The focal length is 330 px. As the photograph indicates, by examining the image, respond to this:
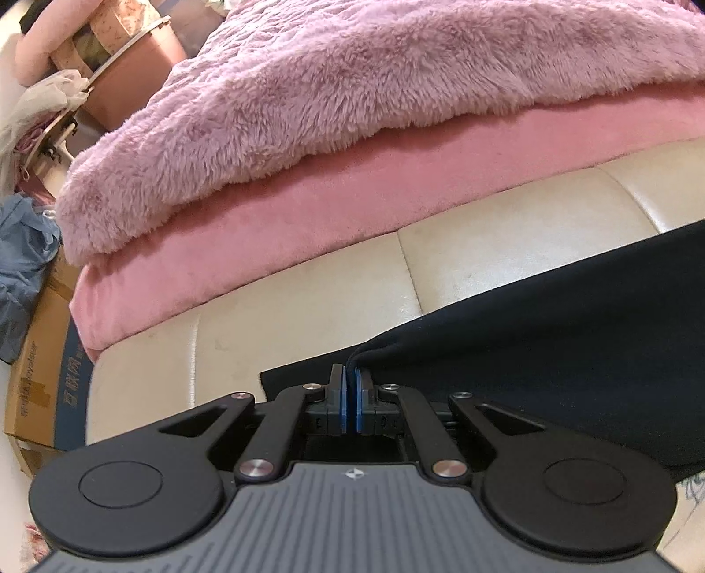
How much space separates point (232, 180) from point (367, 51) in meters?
0.150

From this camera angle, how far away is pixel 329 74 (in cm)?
20.5

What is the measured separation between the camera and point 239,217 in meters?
0.267

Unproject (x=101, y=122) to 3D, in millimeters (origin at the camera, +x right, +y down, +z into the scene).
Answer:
(-1166, -787, 1023)

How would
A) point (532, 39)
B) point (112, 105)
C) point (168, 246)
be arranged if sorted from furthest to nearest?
point (112, 105) > point (168, 246) > point (532, 39)

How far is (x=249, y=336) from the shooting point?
0.799ft

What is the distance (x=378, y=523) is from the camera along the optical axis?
1.83 inches

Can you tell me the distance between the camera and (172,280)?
0.286 m

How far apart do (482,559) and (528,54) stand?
0.314 meters

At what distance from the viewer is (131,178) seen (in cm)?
23.1

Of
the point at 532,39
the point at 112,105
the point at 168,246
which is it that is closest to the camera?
the point at 532,39

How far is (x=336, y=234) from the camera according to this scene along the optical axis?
25.3 centimetres

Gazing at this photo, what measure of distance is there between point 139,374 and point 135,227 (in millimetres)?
144

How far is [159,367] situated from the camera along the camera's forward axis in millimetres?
265

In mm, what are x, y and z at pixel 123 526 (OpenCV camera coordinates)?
(-40, 40, 35)

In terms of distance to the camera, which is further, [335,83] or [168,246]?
[168,246]

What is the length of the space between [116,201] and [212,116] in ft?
0.415

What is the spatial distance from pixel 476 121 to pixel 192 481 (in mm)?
285

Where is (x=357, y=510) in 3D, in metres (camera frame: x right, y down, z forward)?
(0.000, 0.038, 0.050)

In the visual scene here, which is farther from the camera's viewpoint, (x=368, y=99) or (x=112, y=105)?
(x=112, y=105)

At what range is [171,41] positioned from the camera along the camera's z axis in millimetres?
922

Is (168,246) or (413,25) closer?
(413,25)
